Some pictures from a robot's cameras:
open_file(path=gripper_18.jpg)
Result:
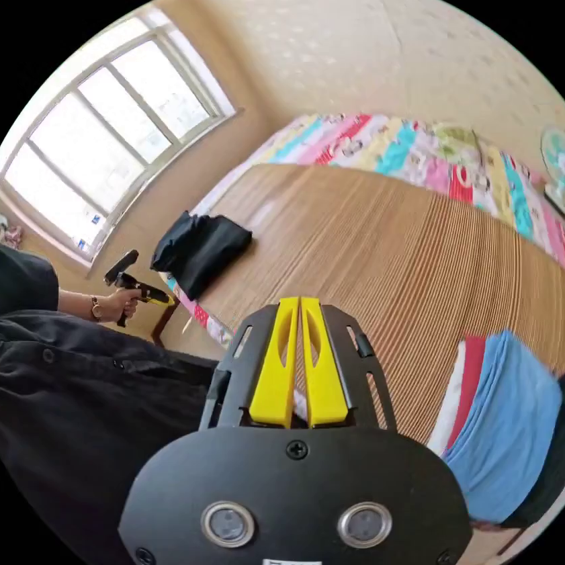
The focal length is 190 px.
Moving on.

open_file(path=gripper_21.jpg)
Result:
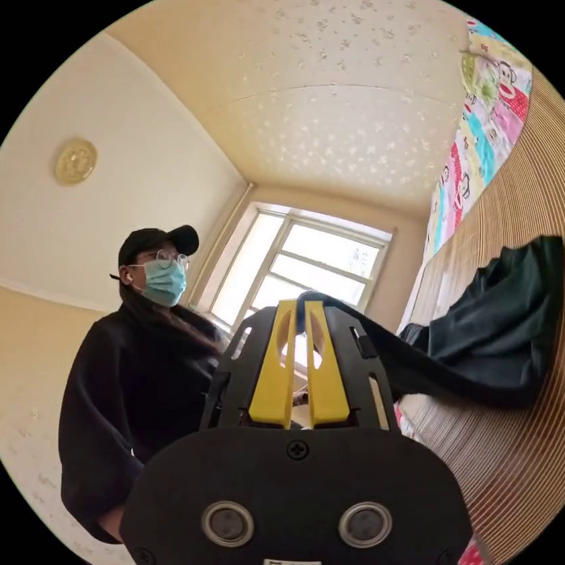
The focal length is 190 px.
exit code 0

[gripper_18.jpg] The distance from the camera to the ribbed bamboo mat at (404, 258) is 18.2 in.
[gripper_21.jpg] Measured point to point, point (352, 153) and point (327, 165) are 13.9 in apart.
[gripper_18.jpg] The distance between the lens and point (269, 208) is 30.9 in.
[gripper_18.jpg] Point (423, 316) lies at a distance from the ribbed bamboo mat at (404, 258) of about 6.9 in.
